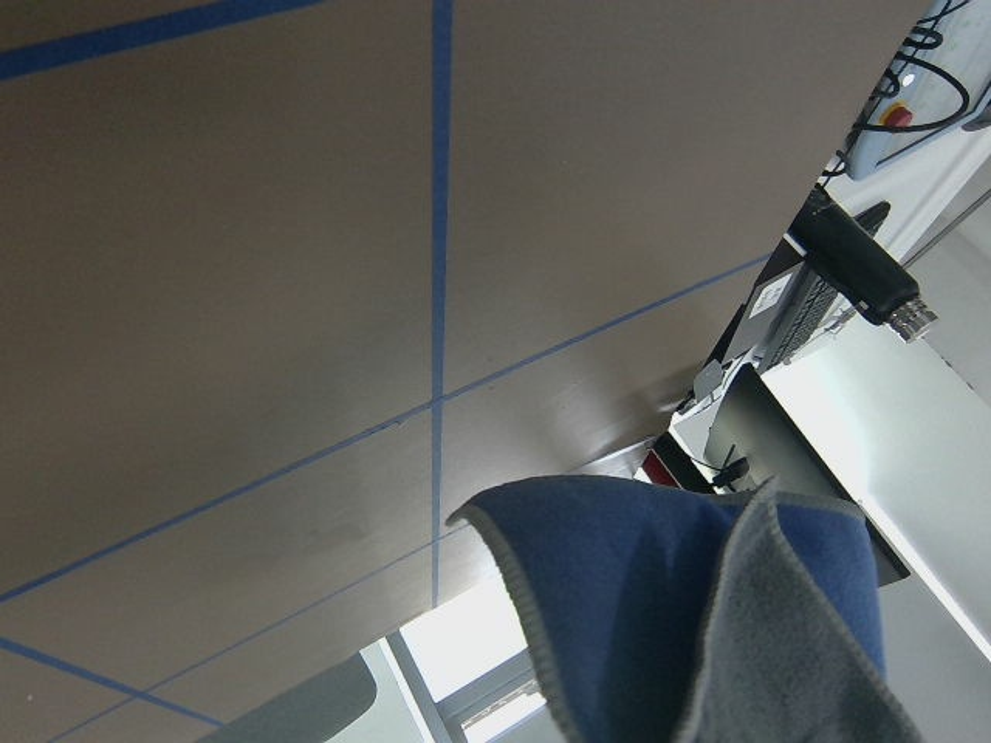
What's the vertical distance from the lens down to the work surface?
~27.0 cm

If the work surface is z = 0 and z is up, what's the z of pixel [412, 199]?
~0.0 cm

